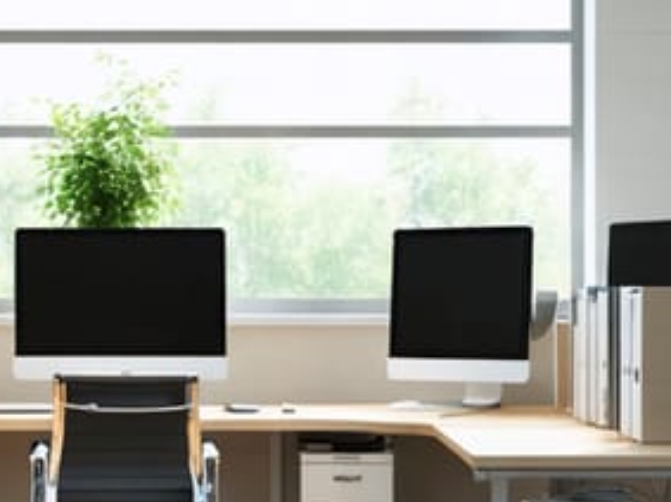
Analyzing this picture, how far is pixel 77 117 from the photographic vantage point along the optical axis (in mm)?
6160

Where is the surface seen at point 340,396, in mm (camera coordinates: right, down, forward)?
(14, 487, 6395)

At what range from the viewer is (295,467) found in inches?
256

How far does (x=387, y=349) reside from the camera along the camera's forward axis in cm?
637

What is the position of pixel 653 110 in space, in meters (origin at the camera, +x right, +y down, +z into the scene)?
(1.05, -0.47, 6.45)

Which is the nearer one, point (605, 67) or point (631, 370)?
point (631, 370)

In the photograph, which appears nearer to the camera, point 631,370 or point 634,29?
point 631,370

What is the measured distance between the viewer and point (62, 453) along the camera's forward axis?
5200mm

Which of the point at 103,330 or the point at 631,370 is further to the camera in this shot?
the point at 103,330

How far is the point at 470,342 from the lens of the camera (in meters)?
5.98

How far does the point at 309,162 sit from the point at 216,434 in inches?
39.6

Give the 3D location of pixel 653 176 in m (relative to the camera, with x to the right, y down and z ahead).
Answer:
(1.05, -0.25, 6.46)

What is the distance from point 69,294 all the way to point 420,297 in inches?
43.6

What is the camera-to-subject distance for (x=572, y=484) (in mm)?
6017

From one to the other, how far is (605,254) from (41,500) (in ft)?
7.21

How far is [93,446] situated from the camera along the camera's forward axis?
17.1 feet

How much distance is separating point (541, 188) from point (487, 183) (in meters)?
0.19

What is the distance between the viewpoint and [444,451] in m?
6.47

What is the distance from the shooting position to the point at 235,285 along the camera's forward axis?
6512 mm

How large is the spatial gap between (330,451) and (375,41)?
1.44 meters

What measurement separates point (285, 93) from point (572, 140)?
991mm
